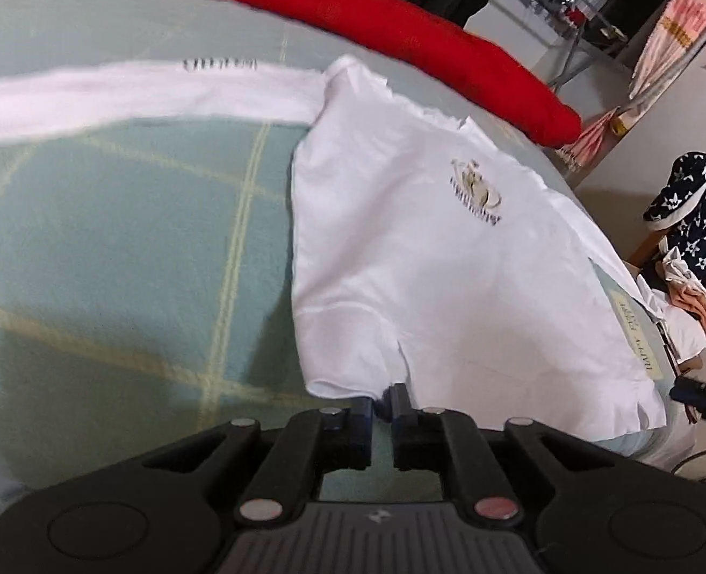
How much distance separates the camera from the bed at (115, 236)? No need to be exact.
0.18 m
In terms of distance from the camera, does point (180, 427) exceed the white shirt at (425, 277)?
no
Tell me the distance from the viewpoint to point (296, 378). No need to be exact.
0.19 m
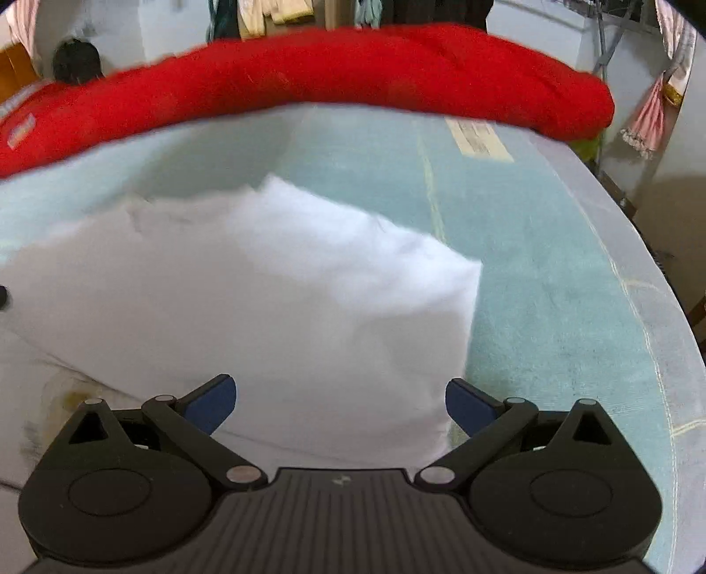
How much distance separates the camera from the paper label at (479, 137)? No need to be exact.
0.39 m
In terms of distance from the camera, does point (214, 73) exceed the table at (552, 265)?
yes
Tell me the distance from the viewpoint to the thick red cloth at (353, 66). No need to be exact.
0.40 m
